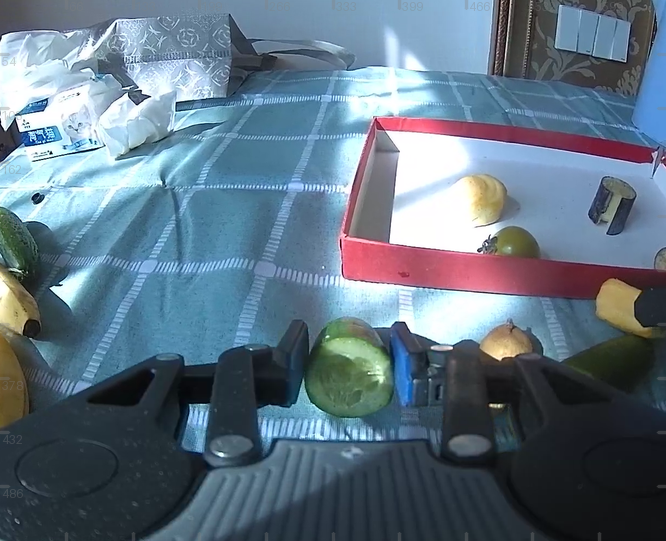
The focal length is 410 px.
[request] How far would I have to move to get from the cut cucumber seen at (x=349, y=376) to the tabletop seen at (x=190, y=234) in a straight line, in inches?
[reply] 8.0 inches
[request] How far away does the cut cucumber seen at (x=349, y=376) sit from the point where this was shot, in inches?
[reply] 5.3 inches
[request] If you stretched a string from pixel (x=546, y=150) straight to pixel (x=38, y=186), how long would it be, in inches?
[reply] 21.5 inches
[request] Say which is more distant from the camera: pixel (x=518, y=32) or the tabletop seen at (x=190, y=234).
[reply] pixel (x=518, y=32)
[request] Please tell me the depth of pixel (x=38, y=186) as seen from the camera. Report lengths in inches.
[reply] 14.4 inches
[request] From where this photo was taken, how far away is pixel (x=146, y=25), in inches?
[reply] 17.1 inches
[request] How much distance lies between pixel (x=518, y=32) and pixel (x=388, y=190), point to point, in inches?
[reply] 20.7 inches
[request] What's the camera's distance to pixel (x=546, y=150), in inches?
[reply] 13.5 inches
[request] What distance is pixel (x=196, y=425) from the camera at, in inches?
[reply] 7.0 inches
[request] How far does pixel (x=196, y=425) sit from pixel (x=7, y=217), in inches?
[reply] 10.5 inches
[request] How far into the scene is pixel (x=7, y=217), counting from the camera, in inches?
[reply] 10.7 inches
